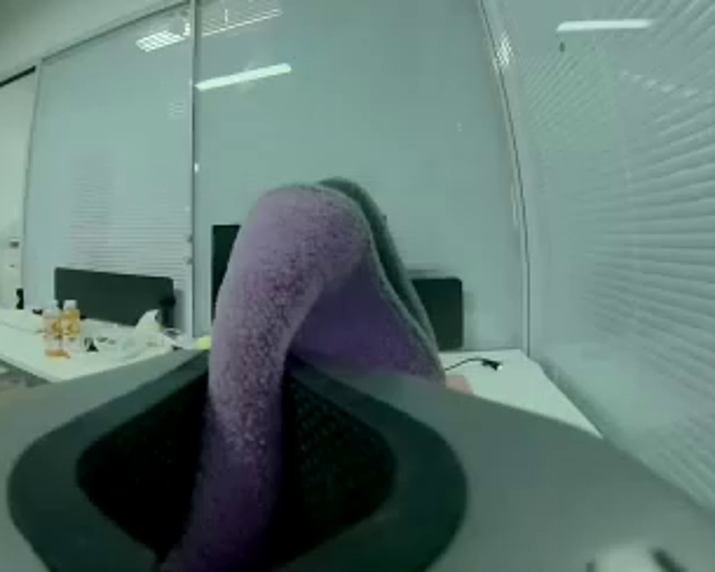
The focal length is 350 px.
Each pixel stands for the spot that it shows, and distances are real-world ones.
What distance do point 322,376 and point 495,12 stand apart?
147.8cm

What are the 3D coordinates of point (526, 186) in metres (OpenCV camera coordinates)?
(0.596, -0.313, 1.213)

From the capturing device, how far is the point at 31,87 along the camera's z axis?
1492 mm

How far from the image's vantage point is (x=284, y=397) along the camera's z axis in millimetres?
102

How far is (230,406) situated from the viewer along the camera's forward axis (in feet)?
0.308

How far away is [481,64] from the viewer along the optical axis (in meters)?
1.181

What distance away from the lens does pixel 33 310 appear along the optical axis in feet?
4.994

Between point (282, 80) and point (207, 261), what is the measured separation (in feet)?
2.788

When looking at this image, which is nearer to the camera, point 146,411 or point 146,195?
point 146,411

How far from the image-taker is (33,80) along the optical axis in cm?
148.4

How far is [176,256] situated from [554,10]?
162.7cm

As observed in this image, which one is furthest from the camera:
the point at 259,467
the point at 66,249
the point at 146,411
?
the point at 66,249

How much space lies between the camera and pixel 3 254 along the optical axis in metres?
1.696

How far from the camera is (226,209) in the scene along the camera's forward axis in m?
1.406

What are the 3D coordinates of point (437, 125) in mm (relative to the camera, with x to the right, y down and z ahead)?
(316, -567, 1246)

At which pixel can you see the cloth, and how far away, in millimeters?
(249,343), 96 millimeters

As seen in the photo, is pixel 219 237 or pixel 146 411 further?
pixel 219 237

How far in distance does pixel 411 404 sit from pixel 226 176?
1.492 m
